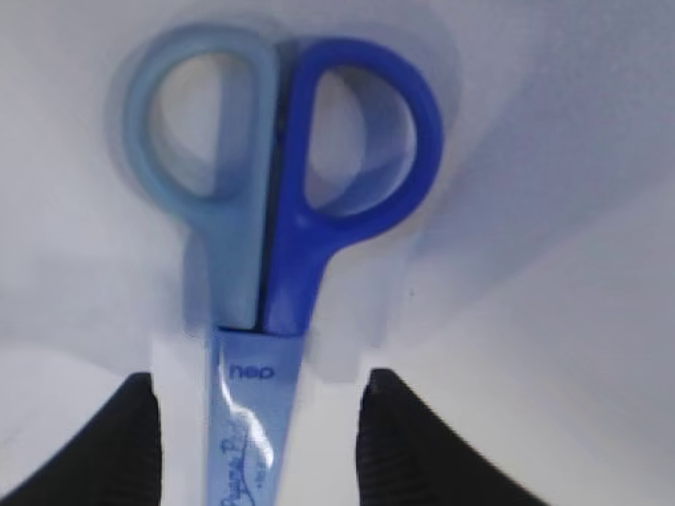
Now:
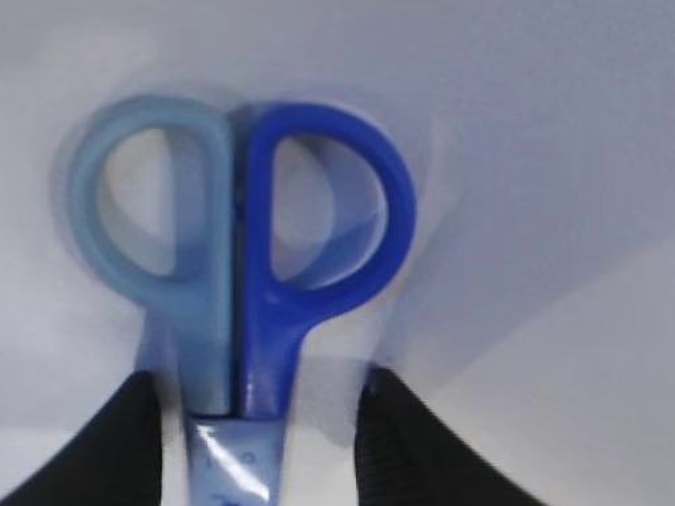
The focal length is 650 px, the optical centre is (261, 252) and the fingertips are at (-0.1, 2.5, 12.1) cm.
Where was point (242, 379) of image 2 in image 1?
[268, 296]
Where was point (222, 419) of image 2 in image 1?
[247, 333]
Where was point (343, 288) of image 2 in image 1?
[370, 216]
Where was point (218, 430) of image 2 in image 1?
[242, 344]
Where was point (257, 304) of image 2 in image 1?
[287, 225]
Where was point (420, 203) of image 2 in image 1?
[447, 142]
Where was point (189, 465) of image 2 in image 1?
[212, 380]
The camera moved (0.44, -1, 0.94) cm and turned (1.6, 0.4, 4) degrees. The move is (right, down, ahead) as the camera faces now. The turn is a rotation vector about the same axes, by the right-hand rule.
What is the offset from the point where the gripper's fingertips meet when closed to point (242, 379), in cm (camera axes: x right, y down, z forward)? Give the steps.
In image 1: (268, 296)
Lens distortion: small
With the camera's turn undone = (268, 296) rotated by (-1.6, -0.4, -4) degrees = (267, 314)
Disparity in y = 314 − 379 = -65 px
Pixels from centre = 314 − 252 = 62 px
Depth = (focal length × move down − pixels from centre × move ahead) / disparity = (650 × (-1) − 62 × 0.94) / (-65) = (-650 − 58.28) / (-65) = -708.28 / (-65) = 10.9 cm
Right of the camera = (x − centre x) × depth / focal length = (242 − 261) × 10.9 / 650 = -0.3 cm
Down from the camera = (y − centre y) × depth / focal length = (379 − 252) × 10.9 / 650 = 2.1 cm
From the fingertips = (right, down, depth) − fingertips = (-0.3, 2.1, 10.9) − (-0.1, 2.5, 12.1) = (-0.2, -0.4, -1.2) cm
Between the fingers? yes
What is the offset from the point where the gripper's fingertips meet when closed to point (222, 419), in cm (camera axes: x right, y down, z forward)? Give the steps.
In image 1: (247, 333)
Lens distortion: small
With the camera's turn undone = (247, 333) rotated by (-1.6, -0.4, -4) degrees = (249, 352)
Disparity in y = 352 − 419 = -67 px
Pixels from centre = 352 − 252 = 100 px
Depth = (focal length × move down − pixels from centre × move ahead) / disparity = (650 × (-1) − 100 × 0.94) / (-67) = (-650 − 94) / (-67) = -744 / (-67) = 11.1 cm
Right of the camera = (x − centre x) × depth / focal length = (222 − 261) × 11.1 / 650 = -0.7 cm
Down from the camera = (y − centre y) × depth / focal length = (419 − 252) × 11.1 / 650 = 2.9 cm
From the fingertips = (right, down, depth) − fingertips = (-0.7, 2.9, 11.1) − (-0.1, 2.5, 12.1) = (-0.6, 0.4, -1.0) cm
Between the fingers? yes
